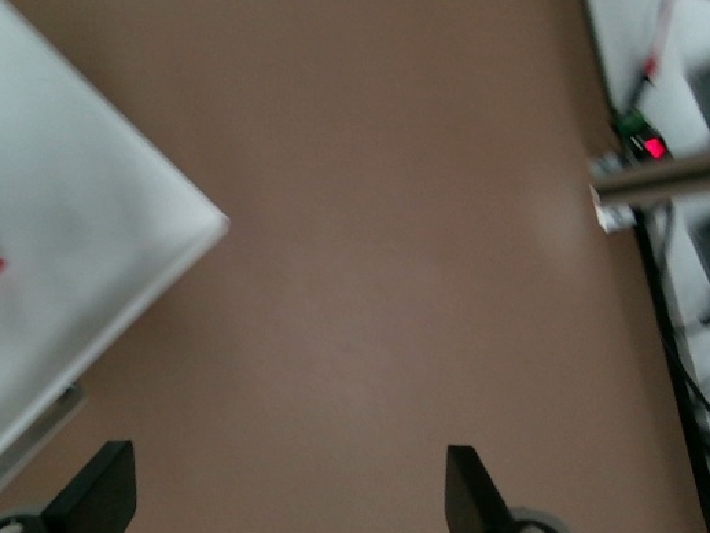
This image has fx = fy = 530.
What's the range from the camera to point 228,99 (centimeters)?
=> 51 centimeters
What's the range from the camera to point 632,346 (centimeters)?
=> 60 centimeters
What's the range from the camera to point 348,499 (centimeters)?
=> 54 centimeters
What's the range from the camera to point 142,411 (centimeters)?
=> 49 centimeters
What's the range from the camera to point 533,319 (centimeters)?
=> 57 centimeters
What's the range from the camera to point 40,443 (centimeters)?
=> 46 centimeters
